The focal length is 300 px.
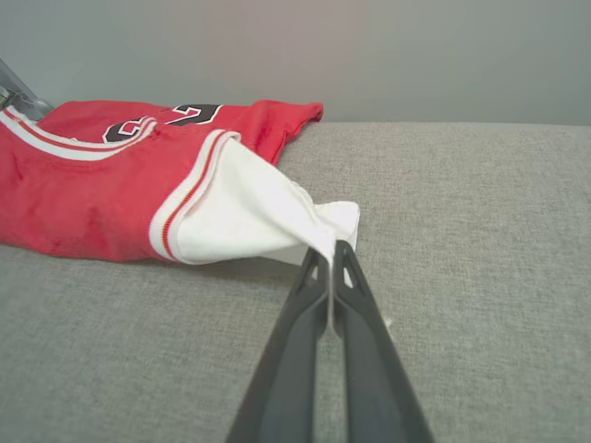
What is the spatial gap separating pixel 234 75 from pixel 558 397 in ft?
1.659

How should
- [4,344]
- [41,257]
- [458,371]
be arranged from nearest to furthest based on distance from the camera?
[458,371], [4,344], [41,257]

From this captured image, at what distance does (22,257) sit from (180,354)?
0.147 meters

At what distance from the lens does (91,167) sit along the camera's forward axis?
0.668 feet

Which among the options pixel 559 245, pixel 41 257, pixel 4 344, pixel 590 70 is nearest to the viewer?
pixel 559 245

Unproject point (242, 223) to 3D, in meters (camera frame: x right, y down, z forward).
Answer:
(-0.022, 0.001, 0.128)

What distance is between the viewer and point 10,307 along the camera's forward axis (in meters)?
0.189

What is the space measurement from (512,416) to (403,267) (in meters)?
0.077

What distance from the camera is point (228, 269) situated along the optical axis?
0.177m

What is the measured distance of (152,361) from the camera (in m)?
0.153

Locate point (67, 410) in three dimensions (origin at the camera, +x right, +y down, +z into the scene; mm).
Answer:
(-109, 90, 147)

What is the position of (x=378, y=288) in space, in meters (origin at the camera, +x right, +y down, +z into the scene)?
(0.043, 0.035, 0.154)

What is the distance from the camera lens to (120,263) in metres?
0.194

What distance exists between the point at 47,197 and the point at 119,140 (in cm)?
5.7

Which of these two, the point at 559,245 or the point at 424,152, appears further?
the point at 424,152

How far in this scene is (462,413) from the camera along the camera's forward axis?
0.385ft

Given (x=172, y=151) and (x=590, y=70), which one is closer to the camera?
(x=172, y=151)

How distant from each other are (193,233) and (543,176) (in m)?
0.215

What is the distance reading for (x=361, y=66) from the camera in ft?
1.306

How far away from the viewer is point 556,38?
0.304 meters

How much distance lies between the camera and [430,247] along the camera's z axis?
0.164 m

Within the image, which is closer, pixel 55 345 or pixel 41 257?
pixel 55 345
